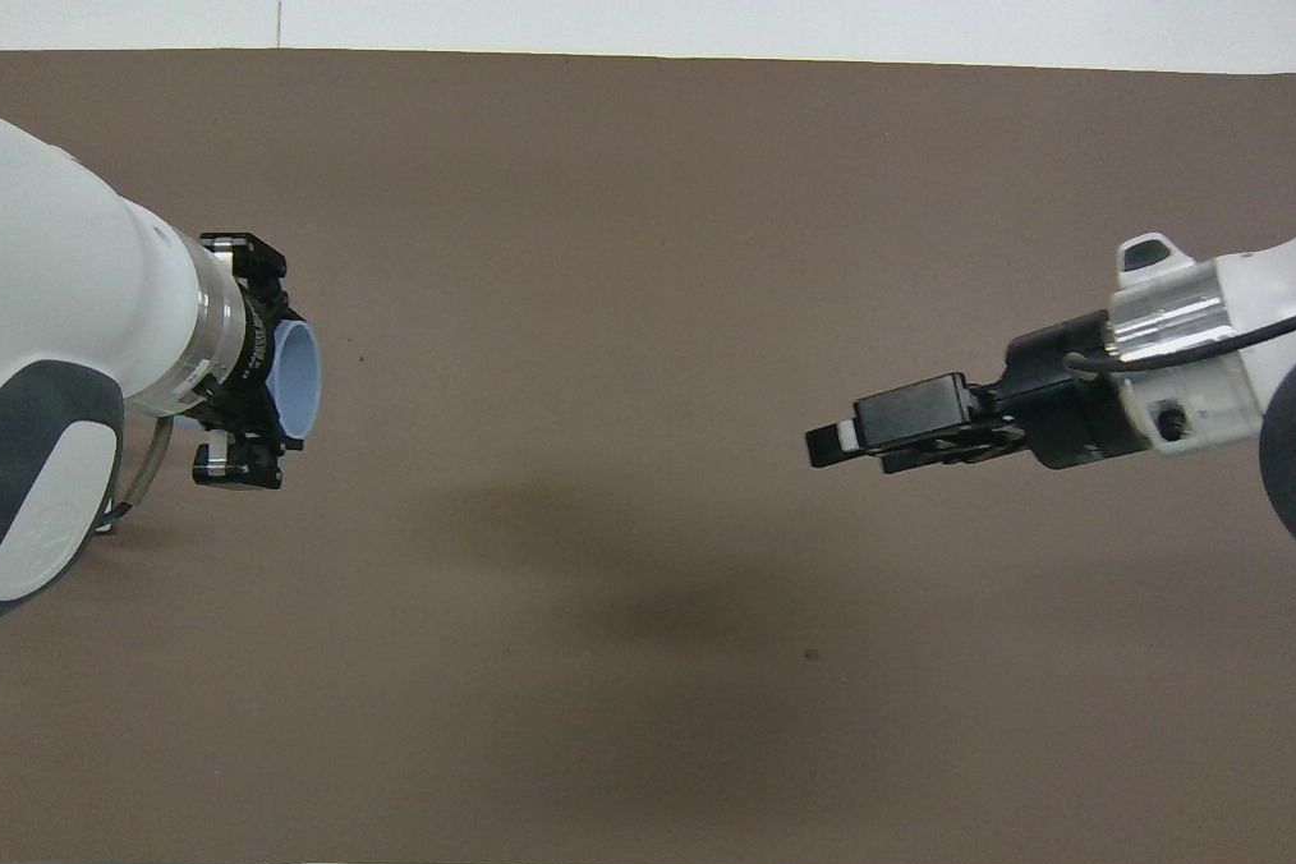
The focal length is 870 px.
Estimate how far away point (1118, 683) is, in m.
0.84
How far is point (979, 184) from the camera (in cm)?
87.8
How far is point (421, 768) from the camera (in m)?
0.82
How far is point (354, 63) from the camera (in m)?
0.88
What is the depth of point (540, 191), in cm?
87.9
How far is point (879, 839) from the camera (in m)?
0.82
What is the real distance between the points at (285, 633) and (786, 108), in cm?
71.7
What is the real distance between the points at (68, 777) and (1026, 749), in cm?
90.4
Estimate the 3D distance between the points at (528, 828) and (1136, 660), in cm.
60.4
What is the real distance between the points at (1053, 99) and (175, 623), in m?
1.01
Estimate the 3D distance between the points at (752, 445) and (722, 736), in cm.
28.0
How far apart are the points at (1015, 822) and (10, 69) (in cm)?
124.2
